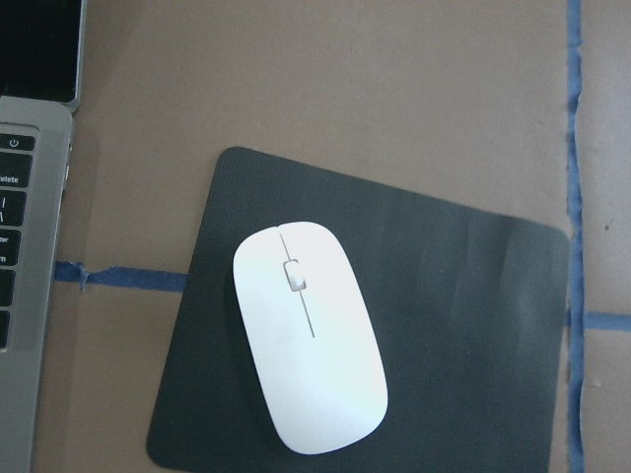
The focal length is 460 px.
What distance is pixel (538, 40) from the camera at, in centimeters?
28.9
What depth would a depth sensor at the camera report for pixel (381, 371), in centimeters?
23.1
camera to pixel (203, 194) distance pls
(in centimeters)
23.8
Pixel (538, 40) and pixel (202, 64): distance, in centimeters?
20.9
the depth at pixel (223, 107), in centimeters?
24.7
